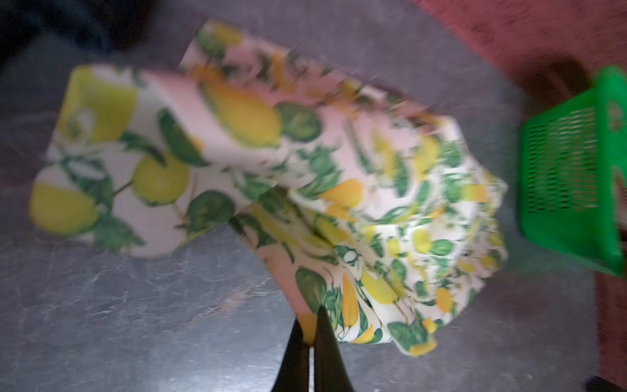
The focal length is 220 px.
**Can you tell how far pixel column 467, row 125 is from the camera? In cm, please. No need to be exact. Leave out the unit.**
31

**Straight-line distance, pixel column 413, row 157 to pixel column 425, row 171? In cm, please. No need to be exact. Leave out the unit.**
2

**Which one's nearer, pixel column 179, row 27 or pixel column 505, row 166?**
pixel column 179, row 27

